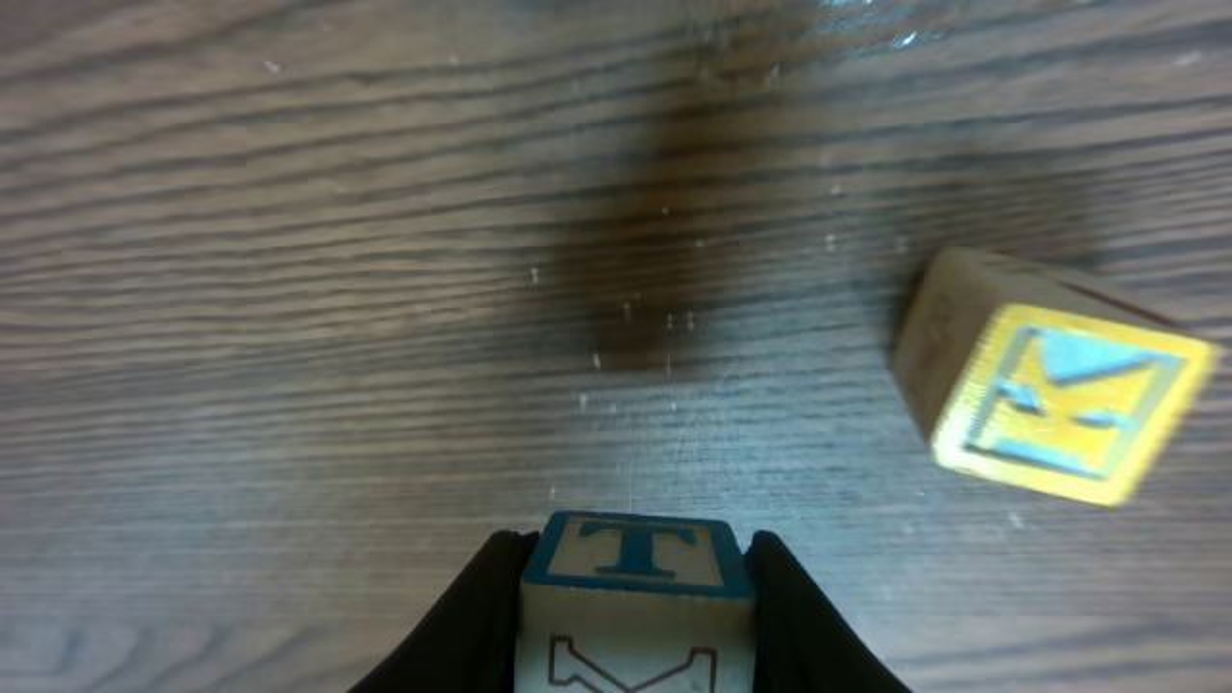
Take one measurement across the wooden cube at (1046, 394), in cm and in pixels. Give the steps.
Actual span ~ 3.8 cm
Edges: (1024, 485), (1077, 272)
Span in the image = sqrt((1077 - 1024)**2 + (485 - 272)**2) = 219 px
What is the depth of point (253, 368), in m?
0.153
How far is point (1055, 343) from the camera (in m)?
0.090
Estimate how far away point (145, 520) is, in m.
0.183
